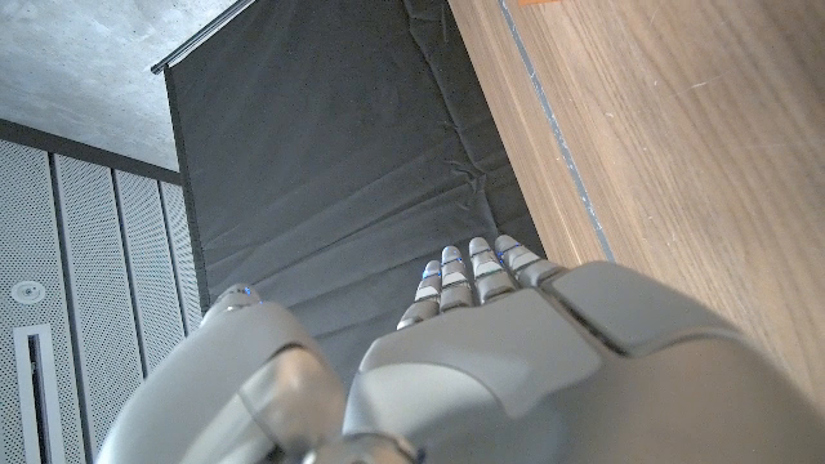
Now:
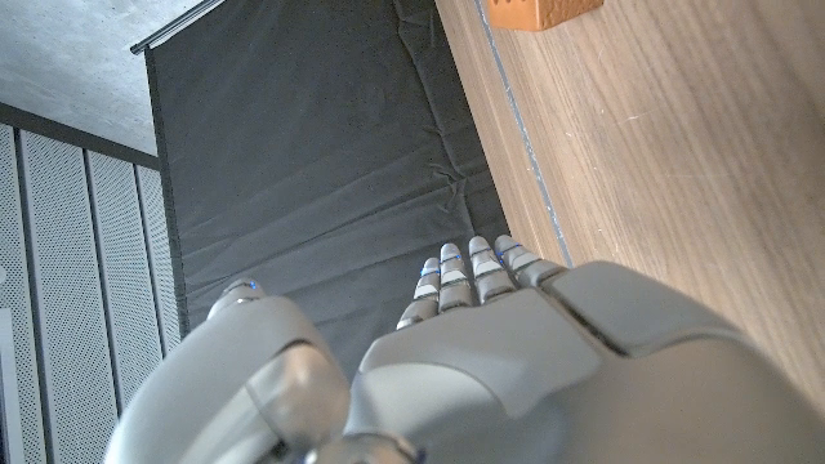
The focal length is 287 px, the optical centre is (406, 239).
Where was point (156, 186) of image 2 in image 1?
[179, 200]
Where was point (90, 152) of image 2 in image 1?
[118, 172]
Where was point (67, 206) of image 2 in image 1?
[99, 225]
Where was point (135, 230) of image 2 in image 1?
[162, 243]
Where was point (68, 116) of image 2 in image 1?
[97, 138]
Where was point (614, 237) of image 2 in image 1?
[670, 224]
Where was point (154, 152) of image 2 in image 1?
[176, 168]
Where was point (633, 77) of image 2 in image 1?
[700, 37]
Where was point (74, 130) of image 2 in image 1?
[102, 152]
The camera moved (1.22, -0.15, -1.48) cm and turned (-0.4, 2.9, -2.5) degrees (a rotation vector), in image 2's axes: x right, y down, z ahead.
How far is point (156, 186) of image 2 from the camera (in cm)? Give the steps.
Match in image 1: (179, 200)
Lens distortion: small
With the camera's turn undone = (179, 200) rotated by (0.4, -2.9, 2.5) degrees = (156, 186)
Shift in x = 156 - 156 = 0 px, too small to triangulate
Depth by eye ≈ 141.5 cm
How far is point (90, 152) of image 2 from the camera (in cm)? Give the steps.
Match in image 1: (118, 172)
Lens distortion: small
With the camera's turn undone = (118, 172) rotated by (0.4, -2.9, 2.5) degrees = (90, 153)
Shift in y = 153 - 152 = 1 px, too small to triangulate
Depth by eye ≈ 119.4 cm
